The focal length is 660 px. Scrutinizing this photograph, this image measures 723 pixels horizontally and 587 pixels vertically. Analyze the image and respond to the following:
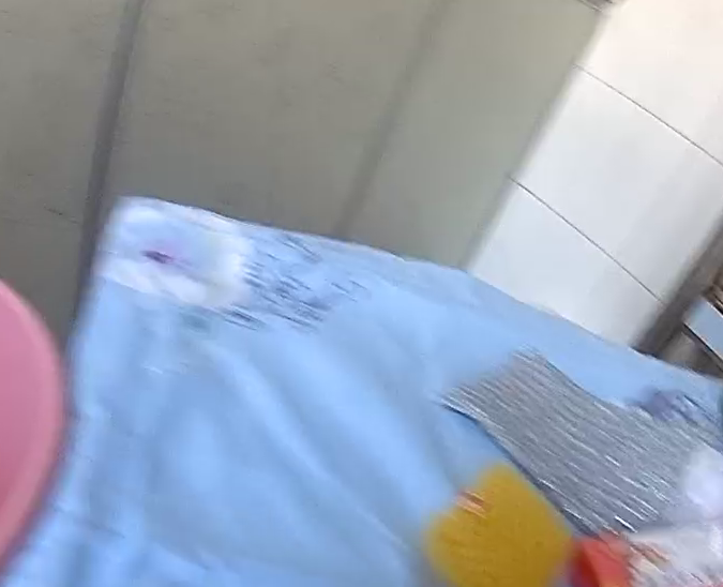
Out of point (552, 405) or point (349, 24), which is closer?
point (552, 405)

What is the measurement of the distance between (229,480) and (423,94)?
0.76m

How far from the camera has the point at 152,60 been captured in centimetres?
61.6

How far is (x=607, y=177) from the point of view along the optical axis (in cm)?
107.0

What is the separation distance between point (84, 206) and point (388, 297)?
0.44 metres

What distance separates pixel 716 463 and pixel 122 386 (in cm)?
29.2

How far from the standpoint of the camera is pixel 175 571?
0.657 feet

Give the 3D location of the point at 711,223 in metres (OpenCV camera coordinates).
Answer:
(0.545, -0.139, 0.945)

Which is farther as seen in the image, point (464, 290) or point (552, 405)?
point (464, 290)

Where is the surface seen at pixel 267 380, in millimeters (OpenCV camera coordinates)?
(-43, 39, 298)

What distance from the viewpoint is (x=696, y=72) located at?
3.029 ft

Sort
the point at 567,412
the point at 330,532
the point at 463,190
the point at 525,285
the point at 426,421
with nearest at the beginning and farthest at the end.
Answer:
the point at 330,532 < the point at 426,421 < the point at 567,412 < the point at 463,190 < the point at 525,285

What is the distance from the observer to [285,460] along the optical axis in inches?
10.38

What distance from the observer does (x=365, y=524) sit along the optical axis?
9.88 inches

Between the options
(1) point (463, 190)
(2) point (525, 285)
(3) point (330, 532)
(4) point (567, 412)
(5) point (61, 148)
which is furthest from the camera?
(2) point (525, 285)

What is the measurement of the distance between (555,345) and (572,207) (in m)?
0.78

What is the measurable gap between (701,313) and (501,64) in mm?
530

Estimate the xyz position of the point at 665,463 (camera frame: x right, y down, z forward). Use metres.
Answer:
(0.161, 0.082, 0.314)

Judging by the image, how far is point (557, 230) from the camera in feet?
3.78

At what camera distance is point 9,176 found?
582 mm

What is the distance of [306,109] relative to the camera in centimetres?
79.1

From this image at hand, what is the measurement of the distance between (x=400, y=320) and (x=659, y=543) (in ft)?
0.60

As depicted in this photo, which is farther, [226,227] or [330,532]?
[226,227]
